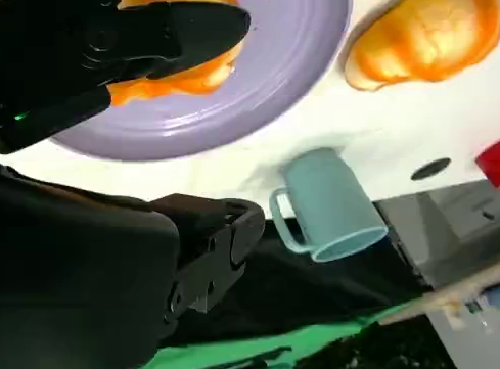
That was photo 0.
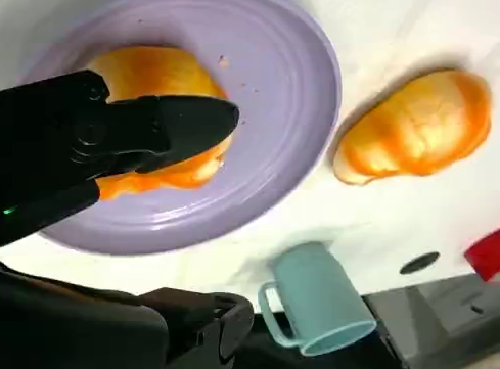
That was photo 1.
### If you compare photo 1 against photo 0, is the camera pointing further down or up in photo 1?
Up

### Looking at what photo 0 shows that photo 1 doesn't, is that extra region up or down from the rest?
Down

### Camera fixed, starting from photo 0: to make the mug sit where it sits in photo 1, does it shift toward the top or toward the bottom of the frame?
Toward the bottom

